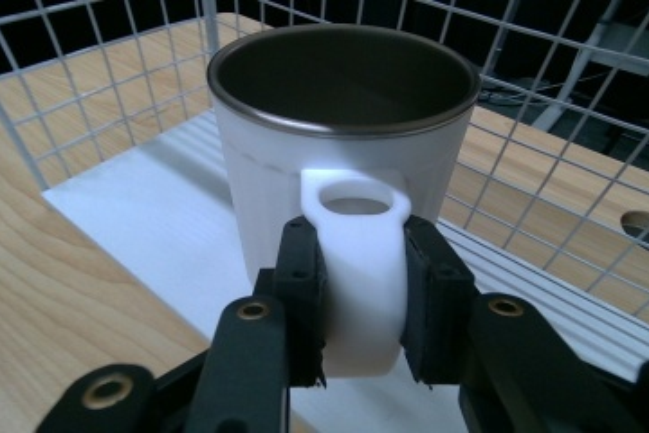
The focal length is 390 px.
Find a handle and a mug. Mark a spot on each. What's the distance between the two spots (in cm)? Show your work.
Handle: pixel (356, 202), depth: about 9.7 cm
Mug: pixel (345, 98), depth: about 18.2 cm
Offset in the image plane: about 5.1 cm
Depth offset = 18.2 - 9.7 = 8.5 cm
Total distance = sqrt(offset in the image plane^2 + depth offset^2) = sqrt(5.1^2 + 8.5^2) = 9.9 cm
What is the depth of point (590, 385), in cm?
5.1
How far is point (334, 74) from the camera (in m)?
0.176
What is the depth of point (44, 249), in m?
0.238
